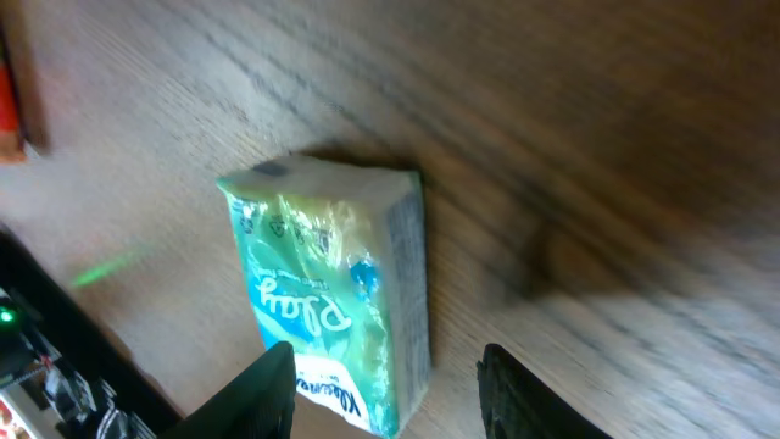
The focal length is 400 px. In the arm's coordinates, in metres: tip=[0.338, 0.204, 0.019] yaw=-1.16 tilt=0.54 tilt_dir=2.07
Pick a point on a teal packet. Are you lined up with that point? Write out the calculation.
Teal packet: pixel (315, 212)
Spot straight below the gripper: (390, 357)
Error right in the picture ≈ -0.020 m
Error up in the picture ≈ 0.035 m
Picture right, in the arm's axes = (cos(yaw), sin(yaw)) = (cos(-1.16), sin(-1.16)) = (0.399, -0.917)
Picture up, in the arm's axes = (-sin(yaw), cos(yaw)) = (0.917, 0.399)
Move = error right × picture right + error up × picture up = -0.020 × (0.399, -0.917) + 0.035 × (0.917, 0.399) = (0.024, 0.032) m
Goal = tip + move = (0.338, 0.204) + (0.024, 0.032) = (0.362, 0.236) m
Distance to move = √(0.024² + 0.032²) = 0.040 m
Lined up (within 0.02 m)? 0.040 ≥ 0.02, so no
